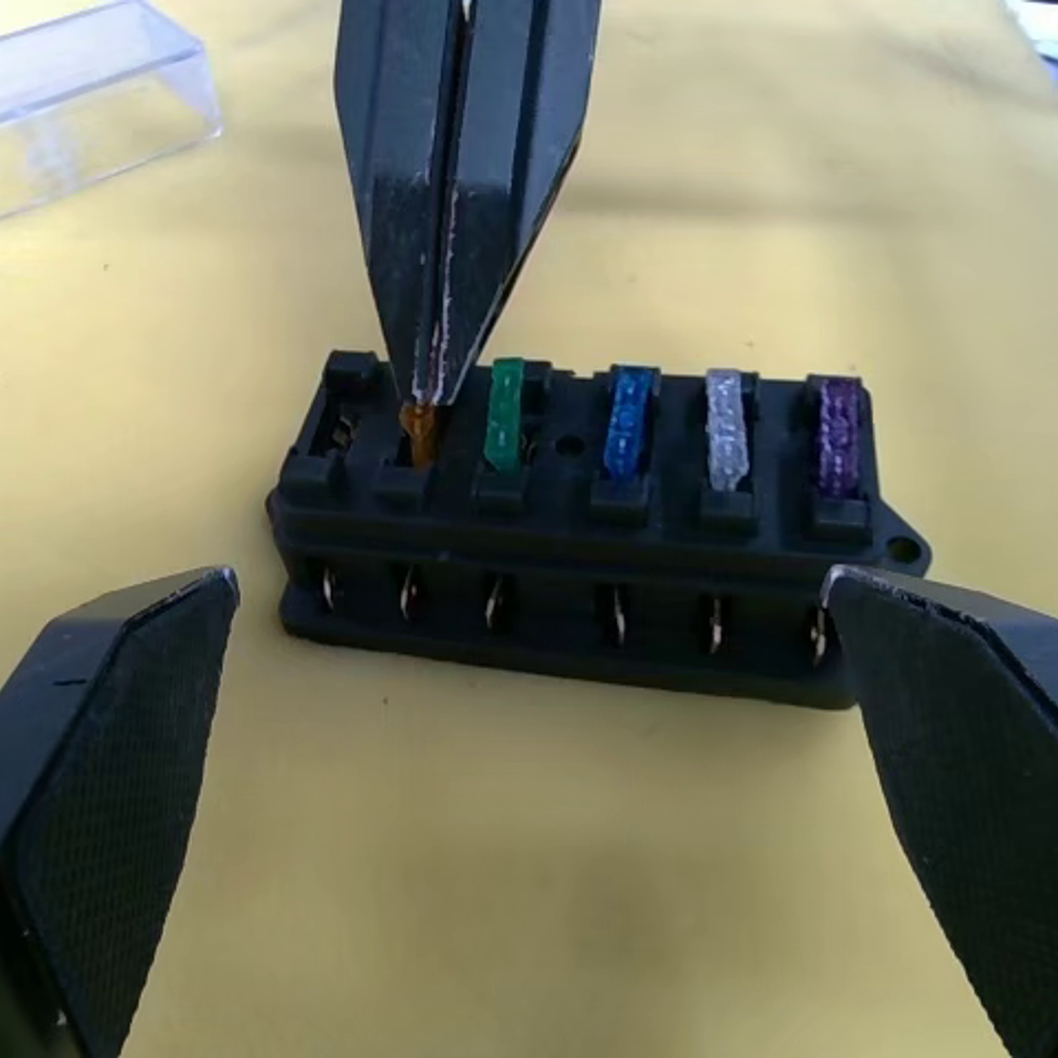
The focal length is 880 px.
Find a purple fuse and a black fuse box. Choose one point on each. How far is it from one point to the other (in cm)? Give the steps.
Purple fuse: at (838, 428), depth: about 12.7 cm
Black fuse box: at (666, 583), depth: about 12.6 cm
Gap across the image: about 3.4 cm
Depth gap = 12.7 - 12.6 = 0.1 cm
Distance = sqrt(gap across the image^2 + depth gap^2) = sqrt(3.4^2 + 0.1^2) = 3.4 cm
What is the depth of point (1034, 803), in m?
0.066
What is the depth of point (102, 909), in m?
0.067
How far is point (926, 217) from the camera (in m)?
0.210
